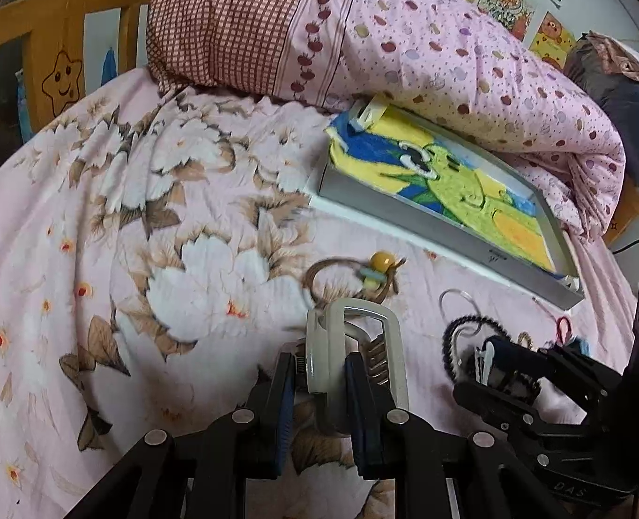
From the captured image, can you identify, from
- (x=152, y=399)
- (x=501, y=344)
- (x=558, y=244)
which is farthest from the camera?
(x=558, y=244)

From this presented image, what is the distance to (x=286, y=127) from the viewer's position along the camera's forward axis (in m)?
0.321

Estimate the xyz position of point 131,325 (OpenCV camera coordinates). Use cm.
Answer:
(-9.9, 3.2, 12.5)

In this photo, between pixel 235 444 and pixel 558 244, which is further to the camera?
pixel 558 244

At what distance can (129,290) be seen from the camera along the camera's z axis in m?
0.139

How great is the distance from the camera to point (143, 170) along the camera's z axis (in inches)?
7.99

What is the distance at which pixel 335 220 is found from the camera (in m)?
0.242

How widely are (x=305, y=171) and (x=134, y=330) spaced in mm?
217

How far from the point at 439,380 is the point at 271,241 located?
14.9 cm

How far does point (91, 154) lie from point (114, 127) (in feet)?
0.209

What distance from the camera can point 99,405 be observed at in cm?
10.1

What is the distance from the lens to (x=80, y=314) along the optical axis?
126 millimetres

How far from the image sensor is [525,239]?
0.331 m

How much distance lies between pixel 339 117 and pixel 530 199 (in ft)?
1.223

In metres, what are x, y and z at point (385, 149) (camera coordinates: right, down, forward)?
(0.086, -0.146, 0.353)

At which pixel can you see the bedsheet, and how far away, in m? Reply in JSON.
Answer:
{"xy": [127, 253], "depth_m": 0.149}

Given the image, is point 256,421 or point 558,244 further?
point 558,244

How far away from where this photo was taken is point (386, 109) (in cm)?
37.4

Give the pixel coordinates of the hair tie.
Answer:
(353, 272)
